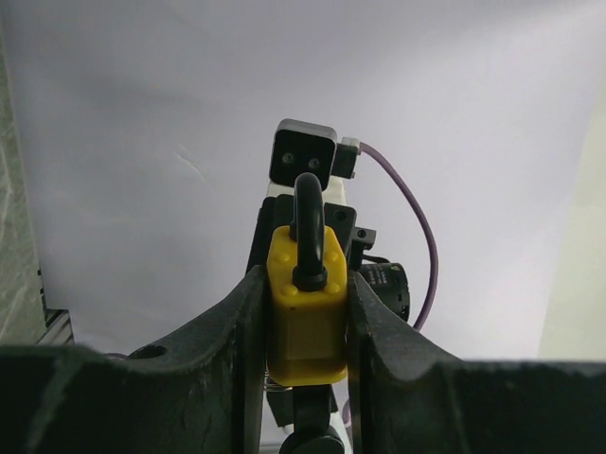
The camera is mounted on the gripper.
(1) Please tell me the depth of the padlock located at (309, 307) as seen from the camera. I need it in centimetres.
Solution: The padlock located at (309, 307) sits 12.3 centimeters from the camera.
(2) Less than 90 centimeters from the camera: is that where the surface at (200, 23) is?
Solution: yes
(3) Now determine: the surface at (364, 236) or the surface at (601, 131), which is farther from the camera?
Solution: Looking at the surface at (364, 236) and the surface at (601, 131), the one further back is the surface at (601, 131).
(4) If you measured straight from the surface at (576, 304) to the surface at (200, 23) with a ruler, what would you get, in centimetres?
Solution: The 3D distance between the surface at (576, 304) and the surface at (200, 23) comes to 95.1 centimeters.
(5) Let me check the distance from the surface at (601, 131) to the padlock located at (309, 307). I need it in centimetres.
Solution: The estimated distance from the padlock located at (309, 307) to the surface at (601, 131) is 89.0 centimeters.
(6) Estimate how far from the lens the surface at (587, 164) is. I need it in centimetres.
Solution: The distance from the camera to the surface at (587, 164) is 78.0 centimeters.
